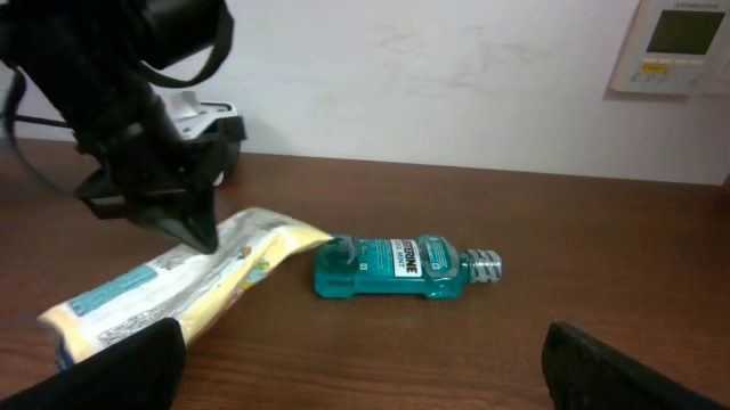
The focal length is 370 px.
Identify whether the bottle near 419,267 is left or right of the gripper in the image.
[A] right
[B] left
A
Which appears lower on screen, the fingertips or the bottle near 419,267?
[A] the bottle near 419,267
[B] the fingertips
B
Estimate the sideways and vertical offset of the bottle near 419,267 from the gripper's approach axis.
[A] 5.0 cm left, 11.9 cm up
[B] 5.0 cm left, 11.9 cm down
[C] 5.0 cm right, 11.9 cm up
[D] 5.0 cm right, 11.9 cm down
D
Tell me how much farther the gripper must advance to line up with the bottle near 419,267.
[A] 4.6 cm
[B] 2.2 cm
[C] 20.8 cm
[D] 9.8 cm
C
